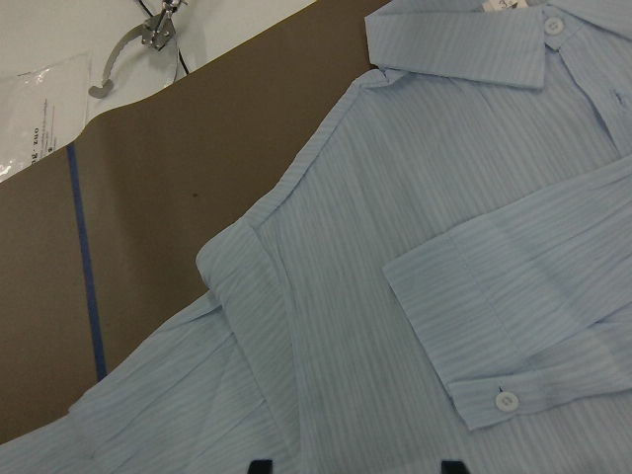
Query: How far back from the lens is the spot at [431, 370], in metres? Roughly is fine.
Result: About 0.28 m from the camera.
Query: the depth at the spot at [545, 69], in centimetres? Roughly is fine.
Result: Approximately 30 cm.
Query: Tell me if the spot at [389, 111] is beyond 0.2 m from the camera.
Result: Yes
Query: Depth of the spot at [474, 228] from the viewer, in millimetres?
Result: Maybe 294 mm.
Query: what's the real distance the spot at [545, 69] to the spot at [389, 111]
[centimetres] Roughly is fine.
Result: Looks like 11 cm.
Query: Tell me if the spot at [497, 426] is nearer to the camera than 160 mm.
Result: No
